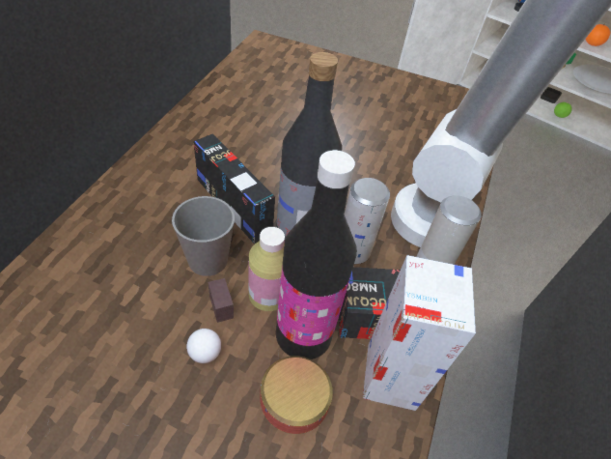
**Question:** Say the depth of the cup @ (x=204, y=226). Answer in cm. No need to be exact. Don't use digits.
**Answer:** sixty-eight centimetres

**Question:** What distance is the can @ (x=450, y=230) from the camera at in cm? No need to be exact. Don't use digits.
**Answer:** sixty-two centimetres

**Question:** How much is the distance from the bottle @ (x=266, y=269) to the spot at (x=285, y=186) in cm? No need to be exact. Don't use digits.
**Answer:** twelve centimetres

